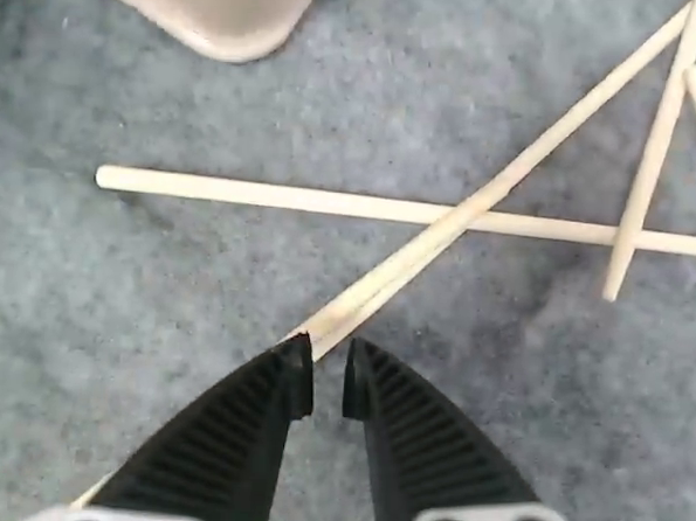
What depth does the camera see the chopstick at (496, 186) at in cm? No need to be exact.
Answer:
approx. 16 cm
If you stretched a string from the surface at (228, 506) straight to the chopstick at (496, 186), how long would it be in cm? No need to be exact.
Answer:
approx. 11 cm
How much further from the camera does the surface at (552, 324) appear to be than the surface at (122, 505) in cm? No need to be exact.
Answer:
approx. 8 cm
Depth of the surface at (112, 289) from the viewer in cm? No need to be exact.
Answer:
approx. 14 cm
Camera distance of the surface at (100, 5) in cm? No need to be exact.
Answer:
approx. 14 cm
which is nearer, the surface at (228, 506) or the surface at (76, 150)
Answer:
the surface at (228, 506)
I'm checking: the surface at (479, 36) further than 30 cm from the camera? Answer yes or no.
Answer:
no
